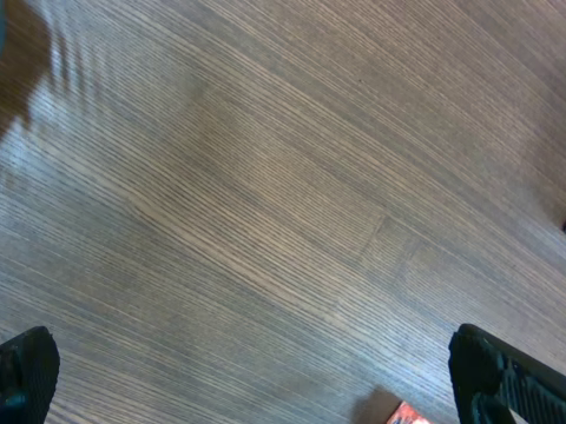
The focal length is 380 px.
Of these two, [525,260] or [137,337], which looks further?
[525,260]

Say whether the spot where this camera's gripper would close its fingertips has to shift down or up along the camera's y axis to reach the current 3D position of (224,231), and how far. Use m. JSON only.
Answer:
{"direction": "up", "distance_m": 0.021}

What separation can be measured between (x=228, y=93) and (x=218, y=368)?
18.8cm

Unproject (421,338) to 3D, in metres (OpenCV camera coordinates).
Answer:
(0.109, 0.100, 0.309)

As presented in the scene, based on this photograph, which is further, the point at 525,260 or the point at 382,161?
the point at 525,260

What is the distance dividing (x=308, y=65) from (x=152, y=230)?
0.534ft

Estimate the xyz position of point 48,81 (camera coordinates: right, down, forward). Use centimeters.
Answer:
(-14.5, -8.1, 22.6)

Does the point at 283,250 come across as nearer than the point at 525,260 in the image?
Yes

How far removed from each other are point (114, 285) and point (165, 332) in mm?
45

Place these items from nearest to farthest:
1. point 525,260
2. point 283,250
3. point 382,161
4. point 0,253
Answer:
point 0,253 < point 283,250 < point 382,161 < point 525,260

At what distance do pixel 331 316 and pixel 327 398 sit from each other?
61mm

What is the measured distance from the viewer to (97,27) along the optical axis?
23.6 cm

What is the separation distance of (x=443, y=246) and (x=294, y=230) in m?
0.13

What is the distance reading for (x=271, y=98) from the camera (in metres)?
0.27

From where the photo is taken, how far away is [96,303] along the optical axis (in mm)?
232

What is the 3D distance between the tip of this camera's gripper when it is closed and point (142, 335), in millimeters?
174

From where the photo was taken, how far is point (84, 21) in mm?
233

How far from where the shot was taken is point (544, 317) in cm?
35.1

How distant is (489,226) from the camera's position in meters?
0.33

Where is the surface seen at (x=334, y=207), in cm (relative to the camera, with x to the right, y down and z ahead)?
(3.7, -0.3, 28.7)

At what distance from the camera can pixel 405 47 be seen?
12.22 inches

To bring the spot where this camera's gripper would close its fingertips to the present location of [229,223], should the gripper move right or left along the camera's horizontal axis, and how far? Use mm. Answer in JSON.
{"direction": "left", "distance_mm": 29}

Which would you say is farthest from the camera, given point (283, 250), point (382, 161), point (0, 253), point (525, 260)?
point (525, 260)

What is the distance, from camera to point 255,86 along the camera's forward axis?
0.27 meters

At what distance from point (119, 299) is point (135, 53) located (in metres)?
0.16

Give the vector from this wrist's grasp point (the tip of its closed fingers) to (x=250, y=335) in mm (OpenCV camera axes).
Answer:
(-15, 52, 169)

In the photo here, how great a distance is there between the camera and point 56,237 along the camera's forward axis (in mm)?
225
